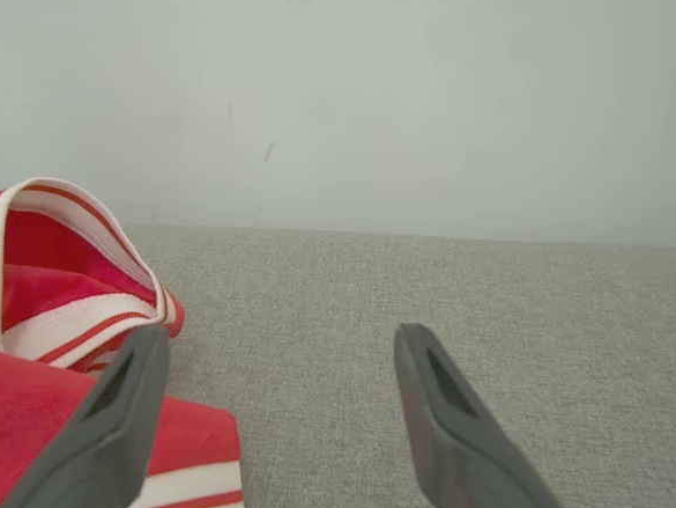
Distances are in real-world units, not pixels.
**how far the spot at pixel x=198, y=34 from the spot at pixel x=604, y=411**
Around 0.388 m.

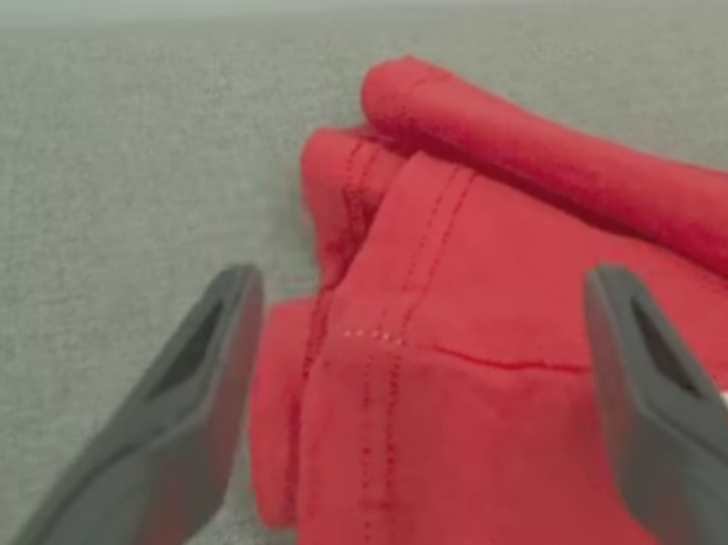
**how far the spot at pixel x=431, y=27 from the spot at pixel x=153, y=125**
Around 0.125 m.

